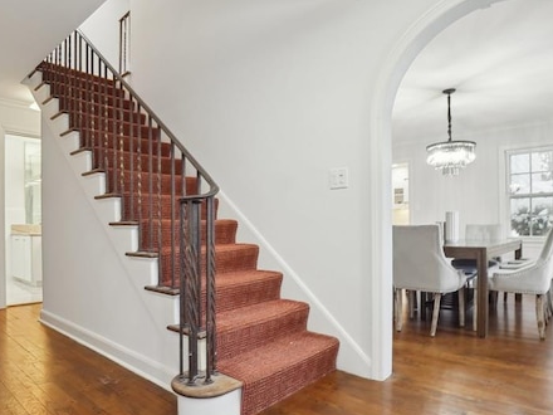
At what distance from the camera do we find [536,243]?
568 centimetres

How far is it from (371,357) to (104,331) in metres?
1.84

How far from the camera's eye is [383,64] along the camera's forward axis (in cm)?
227

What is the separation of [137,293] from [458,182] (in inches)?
217

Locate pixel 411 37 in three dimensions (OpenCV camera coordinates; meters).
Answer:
(0.71, -0.90, 2.18)

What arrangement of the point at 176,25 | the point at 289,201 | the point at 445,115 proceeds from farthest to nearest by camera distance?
the point at 445,115
the point at 176,25
the point at 289,201

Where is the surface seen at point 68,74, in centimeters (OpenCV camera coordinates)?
(-179, -114, 343)

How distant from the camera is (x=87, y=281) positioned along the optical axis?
2.98 meters

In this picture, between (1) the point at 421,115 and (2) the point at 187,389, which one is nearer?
(2) the point at 187,389

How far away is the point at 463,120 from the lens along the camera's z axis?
18.5ft

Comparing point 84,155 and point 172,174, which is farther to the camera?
point 84,155

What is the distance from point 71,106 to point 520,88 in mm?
4458

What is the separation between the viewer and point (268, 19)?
2.99 metres

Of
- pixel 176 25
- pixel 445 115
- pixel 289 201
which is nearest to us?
pixel 289 201

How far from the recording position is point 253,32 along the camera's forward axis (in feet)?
10.1

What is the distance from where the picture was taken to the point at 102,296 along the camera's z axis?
2.80 metres

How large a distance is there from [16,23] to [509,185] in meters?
6.17

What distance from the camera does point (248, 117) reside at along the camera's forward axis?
3086 millimetres

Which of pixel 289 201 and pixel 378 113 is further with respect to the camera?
pixel 289 201

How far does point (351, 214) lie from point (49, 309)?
9.48ft

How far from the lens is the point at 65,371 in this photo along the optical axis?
2396 mm

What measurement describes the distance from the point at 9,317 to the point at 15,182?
12.5 ft

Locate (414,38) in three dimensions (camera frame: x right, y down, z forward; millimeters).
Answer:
(727, -892, 2171)
